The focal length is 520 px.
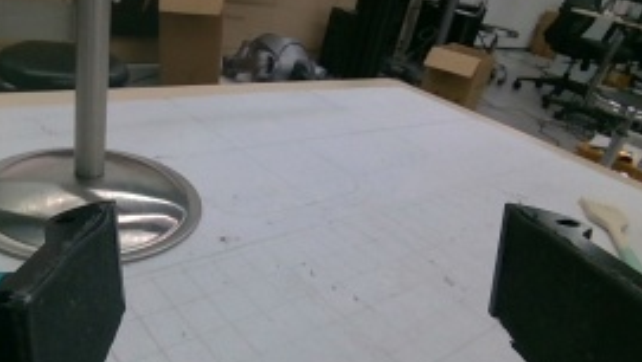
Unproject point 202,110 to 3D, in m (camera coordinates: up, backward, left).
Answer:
(0.073, -0.524, 0.123)

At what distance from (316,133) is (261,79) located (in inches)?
87.18

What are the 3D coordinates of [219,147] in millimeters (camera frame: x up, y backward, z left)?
(29, -447, 90)

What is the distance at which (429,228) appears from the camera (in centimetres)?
40.2

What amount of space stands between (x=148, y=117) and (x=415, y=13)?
3554mm

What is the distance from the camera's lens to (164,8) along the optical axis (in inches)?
82.40

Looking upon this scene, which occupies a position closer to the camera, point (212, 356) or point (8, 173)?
point (212, 356)

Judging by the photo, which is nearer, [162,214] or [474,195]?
[162,214]

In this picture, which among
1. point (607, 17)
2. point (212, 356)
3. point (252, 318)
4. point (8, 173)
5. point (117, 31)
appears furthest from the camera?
point (607, 17)

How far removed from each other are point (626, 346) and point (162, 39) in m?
2.40

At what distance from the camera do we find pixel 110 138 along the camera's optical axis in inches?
16.25

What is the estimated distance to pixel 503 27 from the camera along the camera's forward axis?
13.726ft

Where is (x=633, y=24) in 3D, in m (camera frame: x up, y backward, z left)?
(0.978, -3.539, -1.950)

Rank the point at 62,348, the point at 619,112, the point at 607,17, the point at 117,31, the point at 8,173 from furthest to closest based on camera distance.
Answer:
the point at 607,17
the point at 117,31
the point at 619,112
the point at 8,173
the point at 62,348

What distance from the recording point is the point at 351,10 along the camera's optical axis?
3457mm

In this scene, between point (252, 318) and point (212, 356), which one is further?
point (252, 318)

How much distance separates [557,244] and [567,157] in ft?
2.07

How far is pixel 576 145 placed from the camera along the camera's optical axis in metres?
3.15

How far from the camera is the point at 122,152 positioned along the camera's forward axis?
0.38 meters

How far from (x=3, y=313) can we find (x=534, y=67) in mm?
4690

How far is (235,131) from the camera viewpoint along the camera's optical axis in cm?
49.0

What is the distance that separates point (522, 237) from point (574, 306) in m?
0.02

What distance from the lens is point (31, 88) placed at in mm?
1118
